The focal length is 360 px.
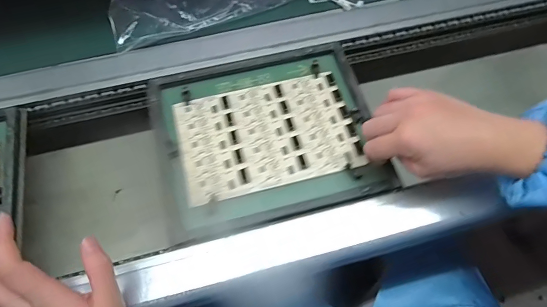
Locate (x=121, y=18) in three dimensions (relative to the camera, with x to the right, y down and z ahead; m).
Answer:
(-0.192, -0.170, 0.458)

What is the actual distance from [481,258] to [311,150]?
106.5 cm

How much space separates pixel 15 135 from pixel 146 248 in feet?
0.650

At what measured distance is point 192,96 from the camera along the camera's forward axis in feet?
1.414

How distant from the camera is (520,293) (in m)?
1.123

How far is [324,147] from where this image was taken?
1.329 feet

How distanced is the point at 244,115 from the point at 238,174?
76 millimetres

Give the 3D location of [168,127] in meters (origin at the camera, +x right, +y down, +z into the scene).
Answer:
(-0.118, -0.029, 0.409)

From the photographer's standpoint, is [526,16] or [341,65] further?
[526,16]

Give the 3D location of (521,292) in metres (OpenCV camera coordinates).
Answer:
(0.768, 0.430, 1.121)

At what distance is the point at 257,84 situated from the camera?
17.31 inches

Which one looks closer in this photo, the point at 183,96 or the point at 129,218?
the point at 183,96

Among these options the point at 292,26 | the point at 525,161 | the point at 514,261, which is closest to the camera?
the point at 525,161

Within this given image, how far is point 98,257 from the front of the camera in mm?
296

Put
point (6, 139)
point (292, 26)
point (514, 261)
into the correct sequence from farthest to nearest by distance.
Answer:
1. point (514, 261)
2. point (292, 26)
3. point (6, 139)

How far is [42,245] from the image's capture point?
43.9cm

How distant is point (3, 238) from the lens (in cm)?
26.7

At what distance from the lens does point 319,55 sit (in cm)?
45.5

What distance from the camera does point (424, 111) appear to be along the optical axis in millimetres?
317

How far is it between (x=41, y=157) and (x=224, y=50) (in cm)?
28.9

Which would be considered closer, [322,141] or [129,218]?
[322,141]

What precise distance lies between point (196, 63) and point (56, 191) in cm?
25.1

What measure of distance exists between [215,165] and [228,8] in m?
0.221
